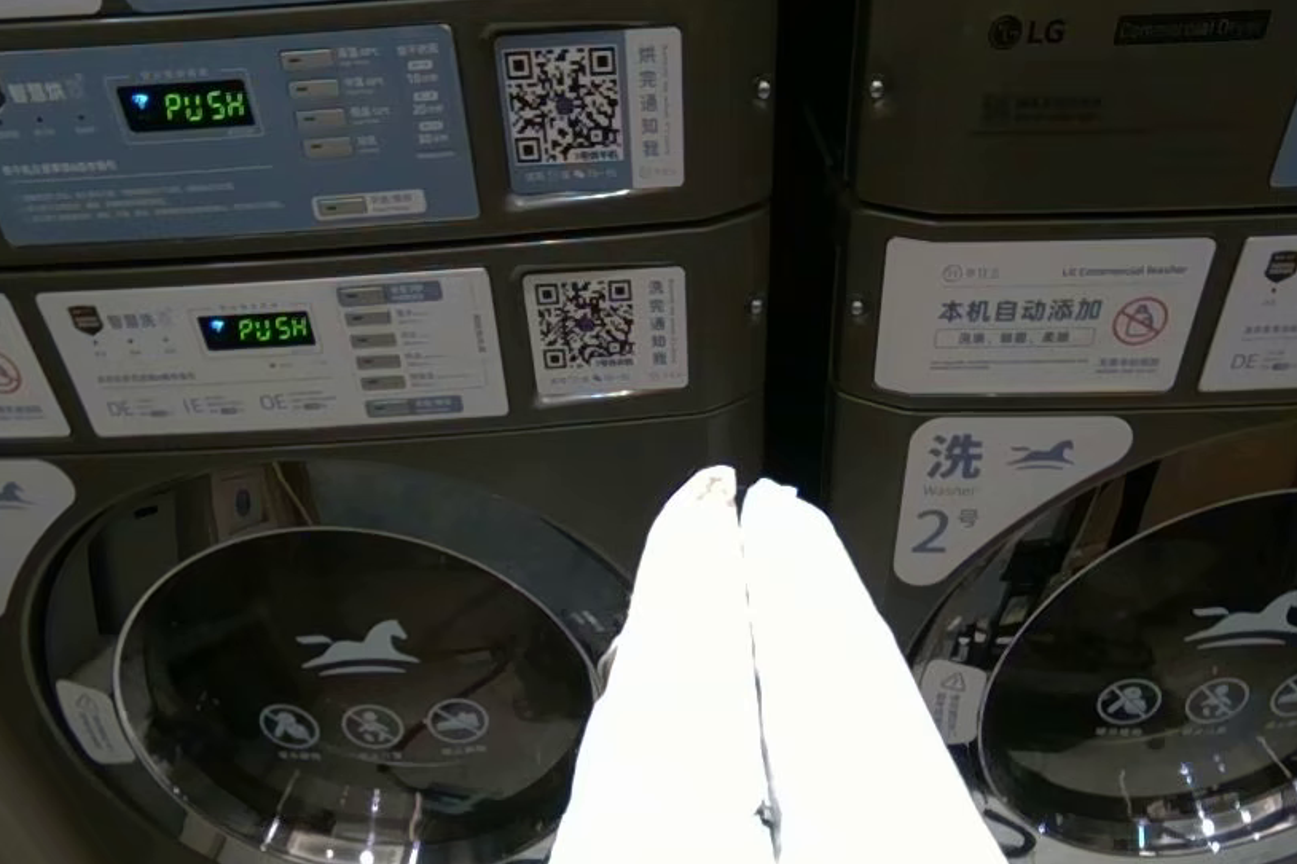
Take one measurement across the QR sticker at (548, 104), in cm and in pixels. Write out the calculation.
Physical size ~ 6.2 cm
Edge pixels: (507, 107), (620, 101)
Size in the image = sqrt((620 - 507)**2 + (107 - 101)**2) = 113 px
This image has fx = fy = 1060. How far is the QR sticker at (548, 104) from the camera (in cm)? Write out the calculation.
Depth = focal length * physical size / size in the image = 1060 * 6.2 / 113 = 58.2 cm
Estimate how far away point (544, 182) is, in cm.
60.0
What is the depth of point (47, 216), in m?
0.605
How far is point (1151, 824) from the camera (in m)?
1.007
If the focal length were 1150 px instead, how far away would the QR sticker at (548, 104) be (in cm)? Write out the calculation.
Depth = focal length * physical size / size in the image = 1150 * 6.2 / 113 = 63.1 cm
